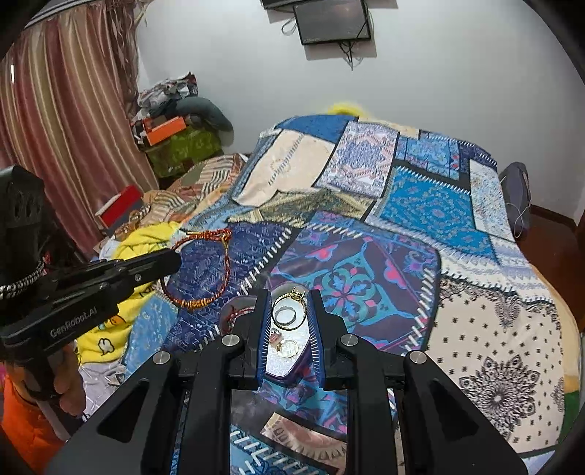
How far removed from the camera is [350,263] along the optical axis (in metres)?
0.260

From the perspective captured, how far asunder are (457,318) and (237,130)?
178.5cm

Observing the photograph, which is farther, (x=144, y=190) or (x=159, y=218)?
(x=144, y=190)

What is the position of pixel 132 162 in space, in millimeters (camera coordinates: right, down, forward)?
(-1225, -642, 1430)

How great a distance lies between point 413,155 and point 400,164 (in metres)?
0.059

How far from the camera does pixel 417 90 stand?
2.929 feet

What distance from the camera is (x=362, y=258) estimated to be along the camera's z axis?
261mm

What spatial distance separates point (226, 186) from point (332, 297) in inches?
22.39

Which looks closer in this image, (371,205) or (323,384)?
(323,384)

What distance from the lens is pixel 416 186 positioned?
18.64 inches

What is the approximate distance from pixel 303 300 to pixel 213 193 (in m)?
0.538

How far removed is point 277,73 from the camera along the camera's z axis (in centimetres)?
115.6

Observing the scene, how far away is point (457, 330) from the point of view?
17.7 centimetres

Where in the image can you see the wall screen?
(331, 20)

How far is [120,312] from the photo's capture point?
37.8 centimetres

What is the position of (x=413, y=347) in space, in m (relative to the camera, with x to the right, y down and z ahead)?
(0.131, 0.108, 0.185)

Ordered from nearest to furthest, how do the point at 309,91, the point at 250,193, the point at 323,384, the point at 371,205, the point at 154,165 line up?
the point at 323,384
the point at 371,205
the point at 250,193
the point at 309,91
the point at 154,165

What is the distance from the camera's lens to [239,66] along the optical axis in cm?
118.5
